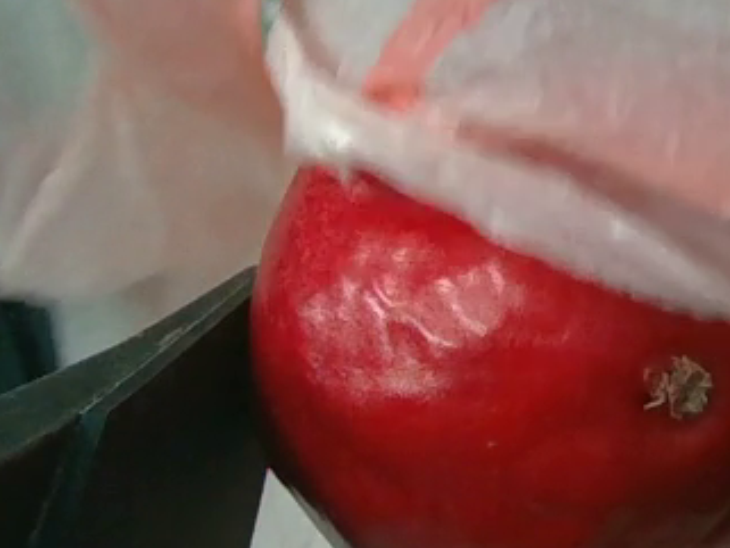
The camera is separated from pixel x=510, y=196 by 10 centimetres.
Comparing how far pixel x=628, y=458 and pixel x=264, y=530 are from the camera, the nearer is pixel x=628, y=458.
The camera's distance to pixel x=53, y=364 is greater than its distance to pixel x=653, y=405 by 25 centimetres.
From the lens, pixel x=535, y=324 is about 10 centimetres away.
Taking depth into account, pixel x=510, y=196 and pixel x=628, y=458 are 3 centimetres apart.
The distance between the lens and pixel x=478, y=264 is 10 centimetres.
